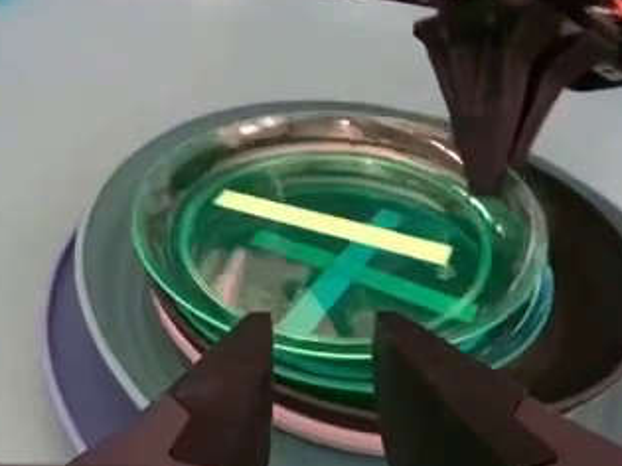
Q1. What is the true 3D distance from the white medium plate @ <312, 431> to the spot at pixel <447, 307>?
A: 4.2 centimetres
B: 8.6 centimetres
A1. B: 8.6 centimetres

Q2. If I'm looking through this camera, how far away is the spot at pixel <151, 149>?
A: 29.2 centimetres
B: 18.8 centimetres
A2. A: 29.2 centimetres

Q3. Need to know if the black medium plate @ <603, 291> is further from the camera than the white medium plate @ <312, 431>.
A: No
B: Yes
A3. B: Yes

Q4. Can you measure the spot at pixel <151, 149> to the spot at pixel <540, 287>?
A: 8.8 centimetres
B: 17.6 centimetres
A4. B: 17.6 centimetres

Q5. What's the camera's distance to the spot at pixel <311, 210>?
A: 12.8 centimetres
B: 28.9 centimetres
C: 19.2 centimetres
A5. B: 28.9 centimetres

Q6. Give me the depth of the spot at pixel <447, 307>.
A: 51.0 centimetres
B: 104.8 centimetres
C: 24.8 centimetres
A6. C: 24.8 centimetres

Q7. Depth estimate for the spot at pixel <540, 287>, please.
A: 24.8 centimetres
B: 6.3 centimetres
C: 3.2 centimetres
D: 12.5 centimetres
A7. A: 24.8 centimetres

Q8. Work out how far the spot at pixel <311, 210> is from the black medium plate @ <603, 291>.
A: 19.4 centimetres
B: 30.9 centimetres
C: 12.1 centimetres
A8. C: 12.1 centimetres

